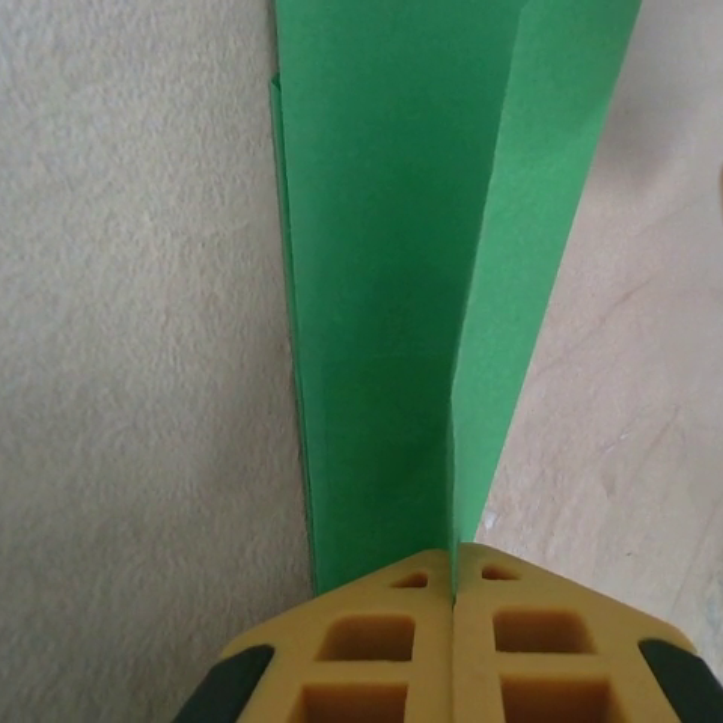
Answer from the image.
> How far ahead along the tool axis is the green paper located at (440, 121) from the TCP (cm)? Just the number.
4.9
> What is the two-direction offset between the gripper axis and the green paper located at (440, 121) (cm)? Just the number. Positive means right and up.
(-0.2, 6.4)
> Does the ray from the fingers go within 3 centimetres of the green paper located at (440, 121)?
no
